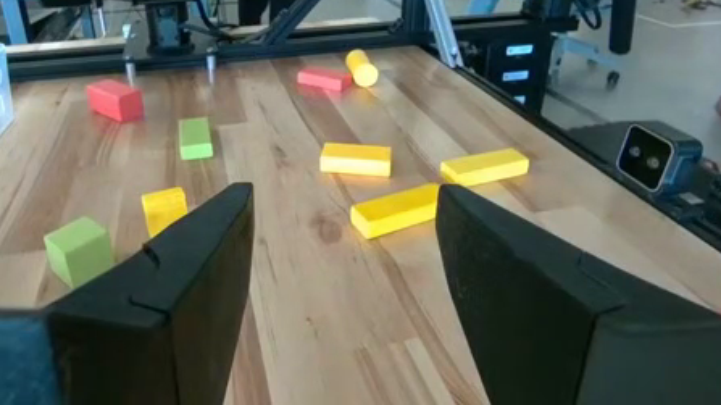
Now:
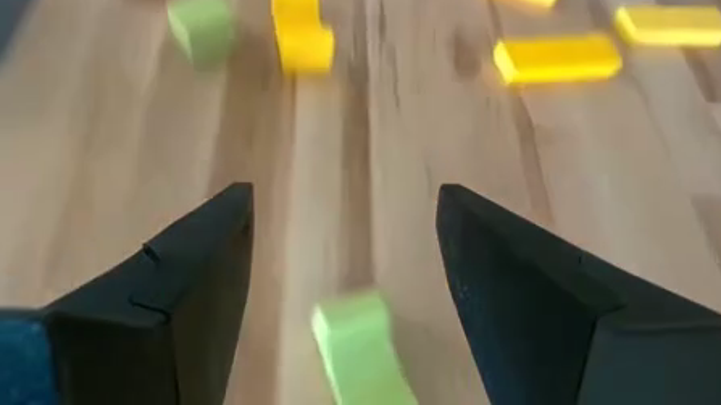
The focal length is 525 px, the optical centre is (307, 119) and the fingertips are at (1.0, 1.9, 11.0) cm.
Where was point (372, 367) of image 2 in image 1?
out of view
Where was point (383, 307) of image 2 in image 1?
out of view
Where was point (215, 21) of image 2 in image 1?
[90, 239]
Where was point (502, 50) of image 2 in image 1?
[355, 212]
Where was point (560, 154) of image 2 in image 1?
[428, 282]
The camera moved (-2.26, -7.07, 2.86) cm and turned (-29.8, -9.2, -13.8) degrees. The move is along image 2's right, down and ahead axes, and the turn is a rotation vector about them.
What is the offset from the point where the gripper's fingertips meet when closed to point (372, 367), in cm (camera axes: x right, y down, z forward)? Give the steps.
In image 1: out of view, so can't triangulate
Depth by eye ~ 21.2 cm
Right of the camera = (x - centre x) * depth / focal length = (372 - 307) * 21.2 / 525 = 2.6 cm
Down from the camera = (y - centre y) * depth / focal length = (367 - 119) * 21.2 / 525 = 10.0 cm
Offset = (right, down, depth) - fingertips = (2.6, 10.0, 21.2) - (1.0, 1.9, 11.0) = (1.6, 8.1, 10.2) cm
Between the fingers? no
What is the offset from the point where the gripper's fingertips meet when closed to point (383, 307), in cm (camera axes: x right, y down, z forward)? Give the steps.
In image 1: out of view, so can't triangulate
Depth by eye ~ 22.3 cm
Right of the camera = (x - centre x) * depth / focal length = (383 - 307) * 22.3 / 525 = 3.2 cm
Down from the camera = (y - centre y) * depth / focal length = (307 - 119) * 22.3 / 525 = 8.0 cm
Offset = (right, down, depth) - fingertips = (3.2, 8.0, 22.3) - (1.0, 1.9, 11.0) = (2.2, 6.1, 11.3) cm
Between the fingers? no
